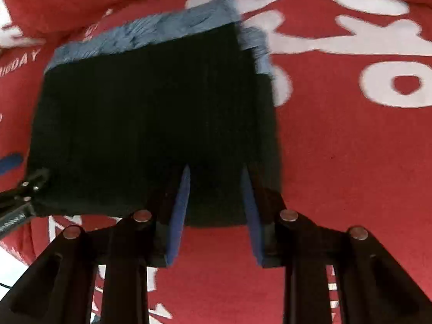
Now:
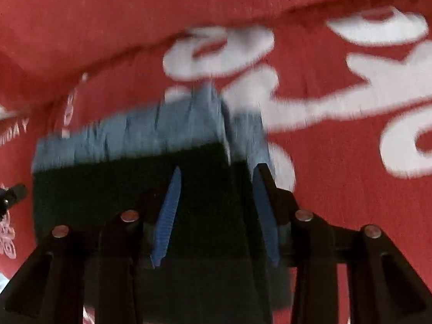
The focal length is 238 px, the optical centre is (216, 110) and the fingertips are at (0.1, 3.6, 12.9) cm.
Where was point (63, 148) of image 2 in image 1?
[87, 45]
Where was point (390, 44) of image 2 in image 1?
[375, 14]
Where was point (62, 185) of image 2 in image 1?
[81, 79]
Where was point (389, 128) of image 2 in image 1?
[369, 69]
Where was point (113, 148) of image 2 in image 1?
[142, 37]
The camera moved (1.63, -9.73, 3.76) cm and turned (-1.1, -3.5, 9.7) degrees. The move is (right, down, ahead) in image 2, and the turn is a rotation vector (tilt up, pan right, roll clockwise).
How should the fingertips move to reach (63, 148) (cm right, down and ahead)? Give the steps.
Match in image 1: (87, 45)
Lens distortion: too large to triangulate
Depth ≈ 21.2 cm
Right of the camera ≈ -16.1 cm
Down from the camera ≈ 4.0 cm
From the fingertips = (right, down, depth) - fingertips = (-16.1, 4.0, 21.2) - (0.1, 3.6, 12.9) = (-16.2, 0.4, 8.3) cm
Between the fingers? no
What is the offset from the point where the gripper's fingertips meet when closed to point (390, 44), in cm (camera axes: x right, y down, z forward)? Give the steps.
Match in image 1: (375, 14)
Lens distortion: too large to triangulate
Depth ≈ 18.9 cm
Right of the camera ≈ 17.9 cm
Down from the camera ≈ -6.8 cm
From the fingertips = (right, down, depth) - fingertips = (17.9, -6.8, 18.9) - (0.1, 3.6, 12.9) = (17.8, -10.4, 6.0) cm
Between the fingers? no
